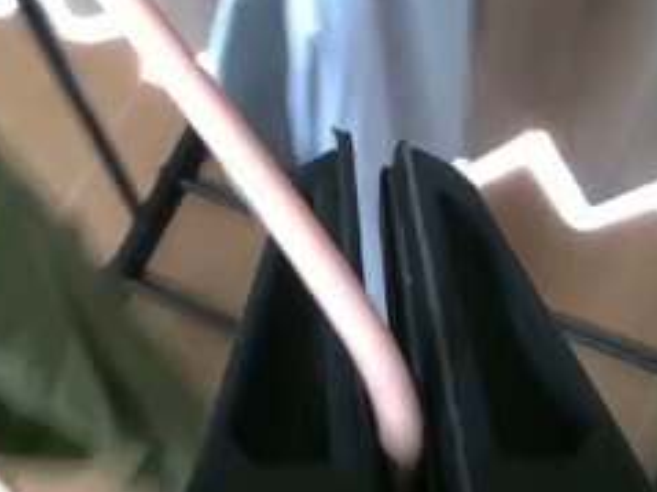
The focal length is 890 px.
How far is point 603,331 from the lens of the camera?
1126 millimetres

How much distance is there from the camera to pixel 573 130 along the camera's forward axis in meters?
1.142

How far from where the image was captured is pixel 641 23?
908 mm

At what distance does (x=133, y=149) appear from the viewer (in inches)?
50.28

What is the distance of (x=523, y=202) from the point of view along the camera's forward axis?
118.9 centimetres

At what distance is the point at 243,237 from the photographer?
1.228 metres

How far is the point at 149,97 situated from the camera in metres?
1.301

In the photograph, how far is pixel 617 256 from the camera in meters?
1.159

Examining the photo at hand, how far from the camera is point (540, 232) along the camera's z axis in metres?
1.178
